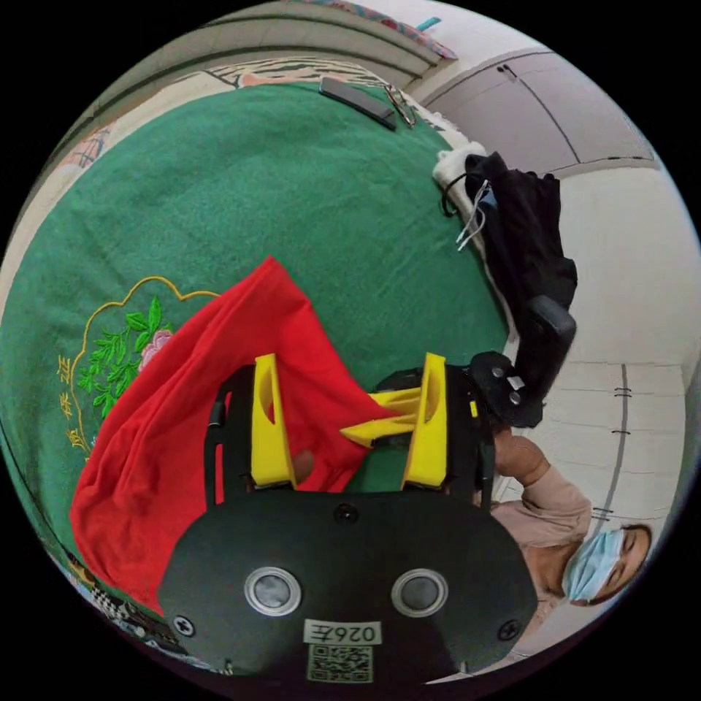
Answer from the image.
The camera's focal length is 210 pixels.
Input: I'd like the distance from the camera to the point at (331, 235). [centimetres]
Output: The distance between the lens and the point at (331, 235) is 19.0 centimetres.
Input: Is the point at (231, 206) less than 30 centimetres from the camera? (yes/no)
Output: yes
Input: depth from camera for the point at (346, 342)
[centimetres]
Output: The point at (346, 342) appears at a camera distance of 20.1 centimetres.
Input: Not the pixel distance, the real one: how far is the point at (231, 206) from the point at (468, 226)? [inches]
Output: As the crow flies, the point at (231, 206) to the point at (468, 226) is 14.9 inches.
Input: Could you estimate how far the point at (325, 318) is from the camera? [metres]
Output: The camera sees the point at (325, 318) at a depth of 0.189 metres.
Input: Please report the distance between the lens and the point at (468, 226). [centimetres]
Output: The z-distance from the camera to the point at (468, 226) is 30.0 centimetres.
